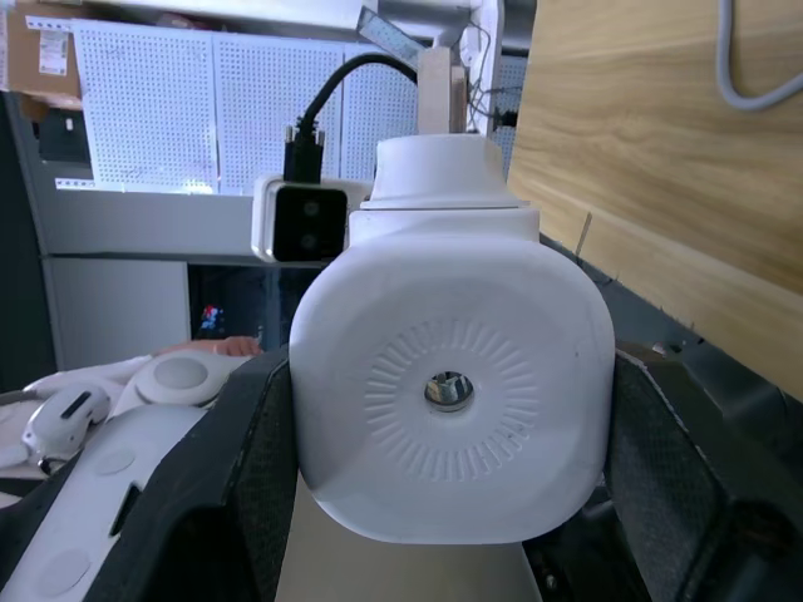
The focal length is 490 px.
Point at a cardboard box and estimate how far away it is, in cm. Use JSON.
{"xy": [40, 69], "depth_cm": 133.7}
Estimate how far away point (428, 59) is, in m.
0.103
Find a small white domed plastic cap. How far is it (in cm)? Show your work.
Pixel: (444, 169)
Endpoints: (442, 134), (443, 207)
Span in the image = sqrt((443 - 442)^2 + (207 - 134)^2) = 73 px
Actual span ≈ 1.3 cm
Depth = focal length * actual span / span in the image = 490 * 1.3 / 73 = 8.7 cm
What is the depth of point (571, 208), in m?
0.531
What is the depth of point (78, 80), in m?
1.368
